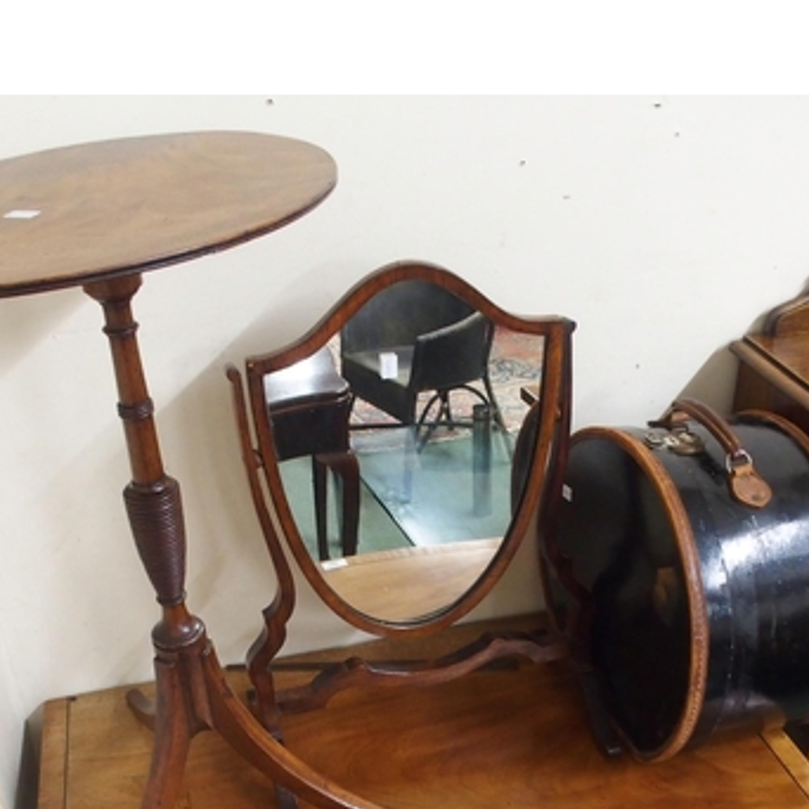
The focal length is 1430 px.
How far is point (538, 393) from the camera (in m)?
1.481
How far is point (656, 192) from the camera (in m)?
1.526
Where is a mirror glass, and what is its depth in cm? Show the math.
Location: (400, 441)
Opposite edges: (367, 616), (434, 270)
Apparent size = √((434 − 367)² + (616 − 270)²) = 352 px
Physical size ≈ 36.4 cm
Depth = focal length × physical size ÷ apparent size = 1430 × 36.4 ÷ 352 = 147.9 cm
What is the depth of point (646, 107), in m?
1.474
